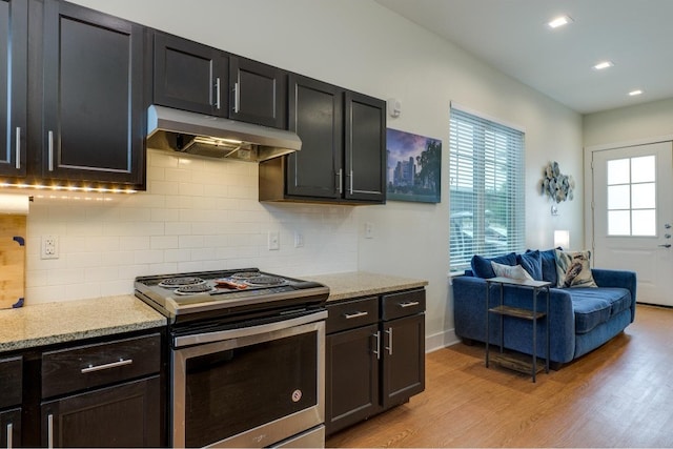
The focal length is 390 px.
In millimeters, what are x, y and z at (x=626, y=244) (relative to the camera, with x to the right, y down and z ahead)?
(4589, 316, 6121)

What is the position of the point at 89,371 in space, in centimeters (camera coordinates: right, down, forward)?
(-89, 53, 139)

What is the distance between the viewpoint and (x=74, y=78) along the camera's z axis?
1.64 meters

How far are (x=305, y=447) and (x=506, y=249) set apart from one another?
145 inches

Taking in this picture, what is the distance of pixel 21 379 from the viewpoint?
129cm

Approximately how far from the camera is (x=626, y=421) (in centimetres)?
246

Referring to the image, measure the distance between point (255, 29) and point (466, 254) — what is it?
3.02 meters

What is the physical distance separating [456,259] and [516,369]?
1.23 meters

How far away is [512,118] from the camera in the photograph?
4875mm

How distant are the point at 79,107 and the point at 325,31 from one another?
6.30 feet

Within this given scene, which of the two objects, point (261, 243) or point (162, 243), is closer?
point (162, 243)

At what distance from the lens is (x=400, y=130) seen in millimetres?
3463

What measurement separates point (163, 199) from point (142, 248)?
30cm

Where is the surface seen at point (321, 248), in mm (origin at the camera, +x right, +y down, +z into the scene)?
(-115, 182, 2910)

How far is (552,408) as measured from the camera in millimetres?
2637

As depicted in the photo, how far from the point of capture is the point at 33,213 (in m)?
1.83

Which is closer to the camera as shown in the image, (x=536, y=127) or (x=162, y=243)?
(x=162, y=243)

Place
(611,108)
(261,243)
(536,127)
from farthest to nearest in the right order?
(611,108)
(536,127)
(261,243)

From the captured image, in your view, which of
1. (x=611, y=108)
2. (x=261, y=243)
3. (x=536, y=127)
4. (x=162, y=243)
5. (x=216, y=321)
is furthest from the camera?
(x=611, y=108)

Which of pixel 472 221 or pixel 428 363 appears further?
pixel 472 221

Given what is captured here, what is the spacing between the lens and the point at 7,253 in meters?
1.74

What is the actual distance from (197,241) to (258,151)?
650mm

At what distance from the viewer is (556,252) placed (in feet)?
15.6
